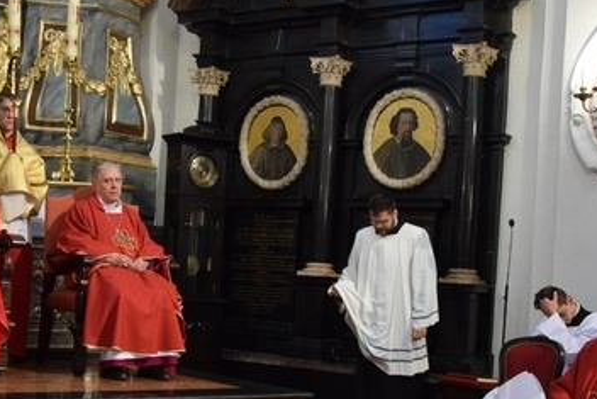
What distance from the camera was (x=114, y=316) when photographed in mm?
6377

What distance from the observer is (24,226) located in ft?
24.0

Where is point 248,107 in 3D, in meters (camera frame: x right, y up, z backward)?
(-0.51, 0.92, -10.11)

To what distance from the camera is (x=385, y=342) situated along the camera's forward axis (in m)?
7.49

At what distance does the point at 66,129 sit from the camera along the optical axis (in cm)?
833

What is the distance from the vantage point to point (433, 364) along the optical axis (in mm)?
8250

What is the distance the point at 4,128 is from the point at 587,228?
4501 mm

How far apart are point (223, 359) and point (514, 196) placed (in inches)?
127

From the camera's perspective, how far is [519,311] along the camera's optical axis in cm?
827

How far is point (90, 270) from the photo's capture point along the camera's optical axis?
6427 mm

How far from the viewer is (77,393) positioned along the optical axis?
557cm

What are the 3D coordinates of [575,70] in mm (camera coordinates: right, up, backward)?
(2147, 989, -7762)

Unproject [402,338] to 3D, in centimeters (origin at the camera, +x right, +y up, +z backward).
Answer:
(80, -107, -750)

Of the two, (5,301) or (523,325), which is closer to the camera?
(5,301)

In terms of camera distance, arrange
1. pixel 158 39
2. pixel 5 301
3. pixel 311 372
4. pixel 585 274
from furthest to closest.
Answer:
pixel 158 39
pixel 311 372
pixel 585 274
pixel 5 301

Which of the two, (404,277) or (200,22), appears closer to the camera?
(404,277)

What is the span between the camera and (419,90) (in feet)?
29.7

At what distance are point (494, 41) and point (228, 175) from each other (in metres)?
3.00

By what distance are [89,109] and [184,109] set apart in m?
1.61

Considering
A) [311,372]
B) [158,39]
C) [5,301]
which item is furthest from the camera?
[158,39]

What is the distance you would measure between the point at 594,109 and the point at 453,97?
1601 millimetres

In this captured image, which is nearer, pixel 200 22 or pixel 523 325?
pixel 523 325

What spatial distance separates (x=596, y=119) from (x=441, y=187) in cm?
162
